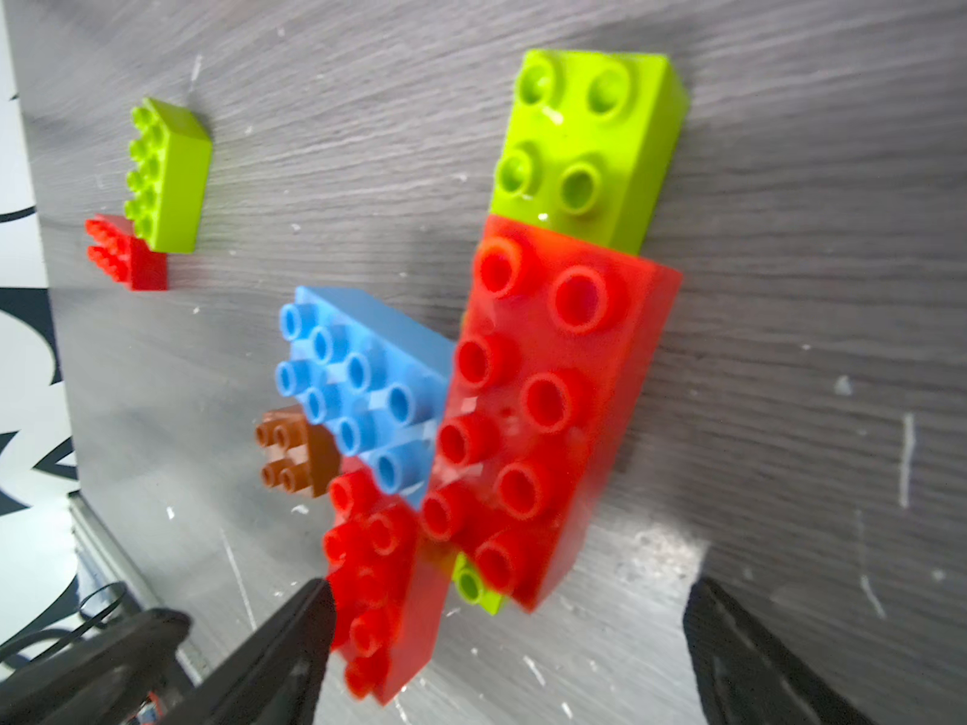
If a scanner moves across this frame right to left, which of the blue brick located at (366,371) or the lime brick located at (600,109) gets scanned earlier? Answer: The lime brick
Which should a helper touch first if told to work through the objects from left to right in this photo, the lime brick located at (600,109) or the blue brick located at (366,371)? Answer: The blue brick
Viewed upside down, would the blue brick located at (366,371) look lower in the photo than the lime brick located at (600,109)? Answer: No
